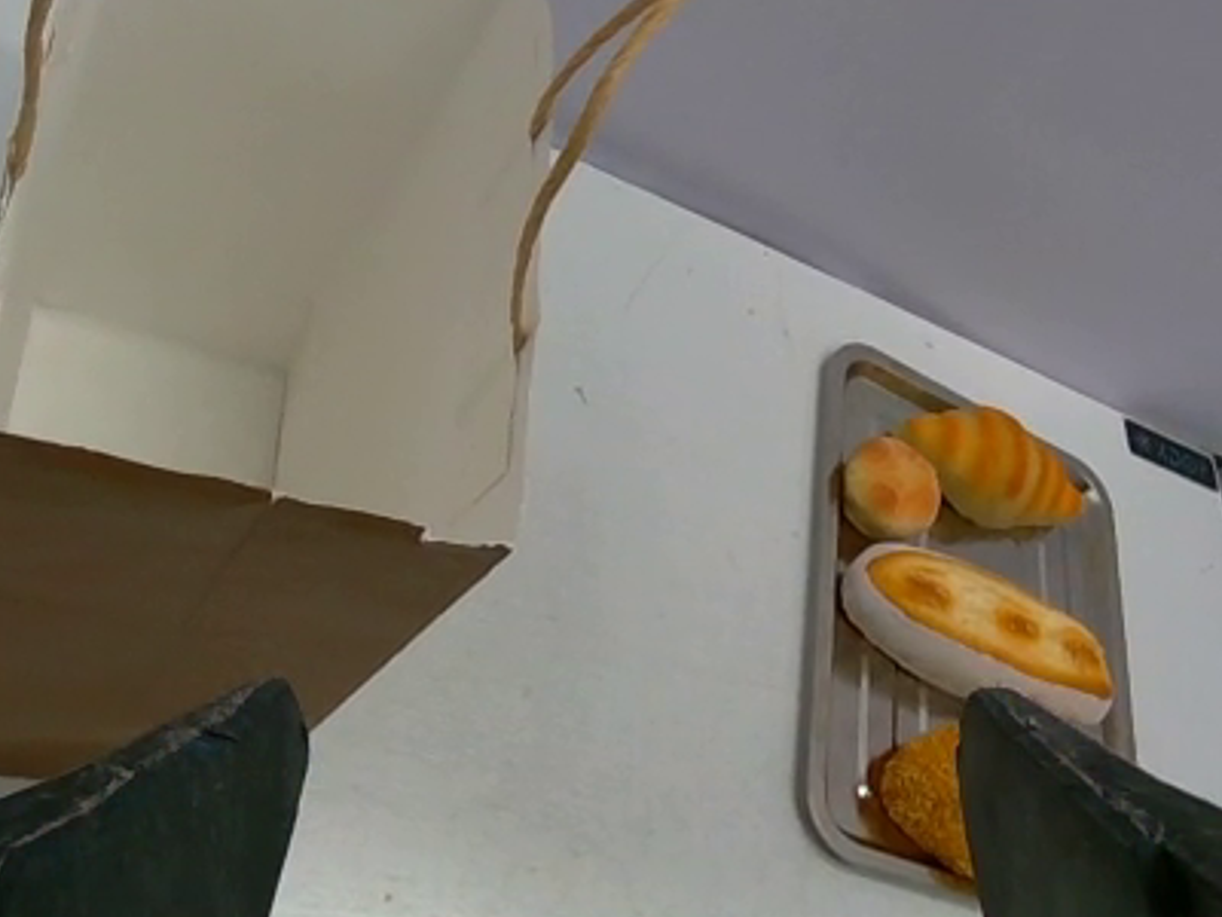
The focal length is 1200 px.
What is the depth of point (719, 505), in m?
0.683
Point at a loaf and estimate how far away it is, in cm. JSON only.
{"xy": [966, 628], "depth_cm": 68.3}
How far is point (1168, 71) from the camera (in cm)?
67.4
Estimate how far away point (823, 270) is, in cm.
81.8
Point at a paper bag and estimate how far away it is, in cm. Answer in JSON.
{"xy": [258, 307], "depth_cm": 51.6}
